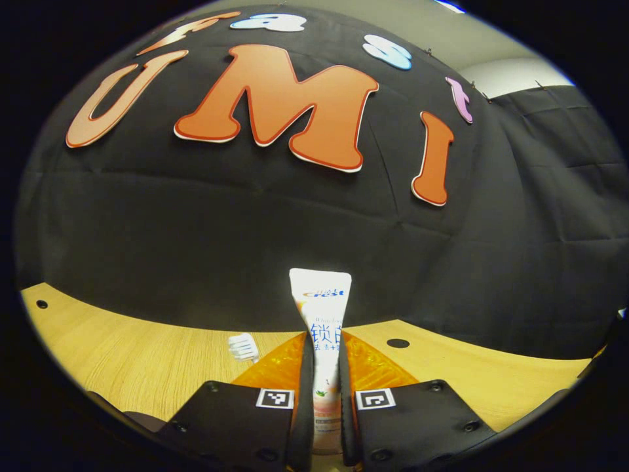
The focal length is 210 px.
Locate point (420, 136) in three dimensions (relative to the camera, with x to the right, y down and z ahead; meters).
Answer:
(0.301, -0.334, 0.489)

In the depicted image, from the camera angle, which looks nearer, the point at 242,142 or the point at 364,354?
the point at 364,354

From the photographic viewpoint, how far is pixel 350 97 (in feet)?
1.254

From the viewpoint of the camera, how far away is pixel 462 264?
0.635 meters

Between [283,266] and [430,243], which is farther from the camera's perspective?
[430,243]

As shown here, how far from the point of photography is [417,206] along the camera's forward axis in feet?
1.709

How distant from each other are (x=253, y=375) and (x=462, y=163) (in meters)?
0.870

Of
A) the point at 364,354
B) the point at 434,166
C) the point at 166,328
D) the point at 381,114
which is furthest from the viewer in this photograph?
the point at 434,166

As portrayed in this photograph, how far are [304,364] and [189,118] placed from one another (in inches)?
16.65

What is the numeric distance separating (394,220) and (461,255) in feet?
1.301

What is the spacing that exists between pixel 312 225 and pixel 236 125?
0.263 m

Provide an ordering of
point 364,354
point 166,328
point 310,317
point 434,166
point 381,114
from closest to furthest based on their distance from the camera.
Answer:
point 364,354 < point 310,317 < point 166,328 < point 381,114 < point 434,166

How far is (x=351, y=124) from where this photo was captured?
1.301ft

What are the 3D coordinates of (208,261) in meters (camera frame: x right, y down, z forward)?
(-0.185, 0.048, 0.331)

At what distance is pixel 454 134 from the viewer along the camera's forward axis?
55.8 centimetres

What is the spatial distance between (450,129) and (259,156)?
67.4 cm

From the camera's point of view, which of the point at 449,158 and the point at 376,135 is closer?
the point at 376,135

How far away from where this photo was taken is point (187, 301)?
32.1 centimetres

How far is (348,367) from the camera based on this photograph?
86mm

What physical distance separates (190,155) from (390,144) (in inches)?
17.19

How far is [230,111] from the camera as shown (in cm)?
29.6

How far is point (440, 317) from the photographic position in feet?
2.101

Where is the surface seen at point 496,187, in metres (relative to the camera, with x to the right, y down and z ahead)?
(0.709, -0.229, 0.572)
